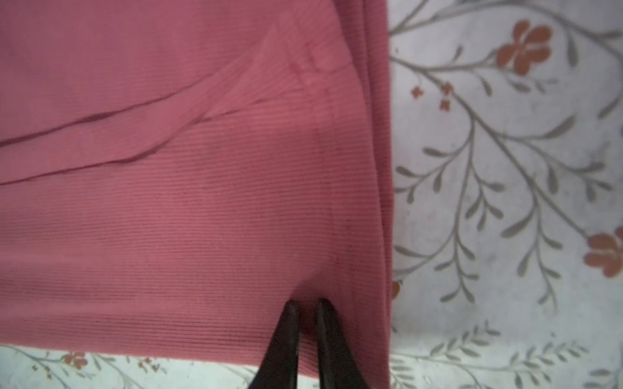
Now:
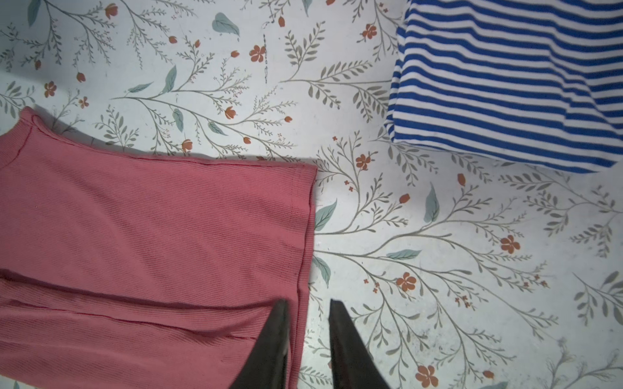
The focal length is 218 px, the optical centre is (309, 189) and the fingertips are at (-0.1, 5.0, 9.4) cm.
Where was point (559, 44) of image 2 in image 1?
out of view
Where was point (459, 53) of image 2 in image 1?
out of view
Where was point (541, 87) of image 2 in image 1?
out of view
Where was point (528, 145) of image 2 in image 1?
out of view
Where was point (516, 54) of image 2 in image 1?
out of view
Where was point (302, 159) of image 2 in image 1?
out of view
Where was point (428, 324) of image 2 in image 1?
[604, 132]
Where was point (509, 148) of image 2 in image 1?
out of view
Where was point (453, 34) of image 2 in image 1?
out of view
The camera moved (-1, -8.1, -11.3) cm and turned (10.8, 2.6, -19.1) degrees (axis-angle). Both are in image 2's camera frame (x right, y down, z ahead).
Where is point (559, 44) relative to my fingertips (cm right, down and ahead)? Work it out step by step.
In image 1: out of view, so can't triangulate
Depth ≈ 16.9 cm
Right of the camera ≈ 19.5 cm
Down from the camera ≈ -10.6 cm
Offset = (right, down, depth) - fingertips = (19.5, -10.6, 16.9) - (-0.1, 5.0, 9.4) = (19.6, -15.6, 7.5) cm
Would closing now pinch that exact spot? no
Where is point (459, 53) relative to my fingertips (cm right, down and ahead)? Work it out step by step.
In image 1: out of view, so can't triangulate
Depth ≈ 16.9 cm
Right of the camera ≈ 11.7 cm
Down from the camera ≈ -9.9 cm
Offset = (right, down, depth) - fingertips = (11.7, -9.9, 16.9) - (-0.1, 5.0, 9.4) = (11.8, -14.9, 7.5) cm
Would closing now pinch that exact spot? no
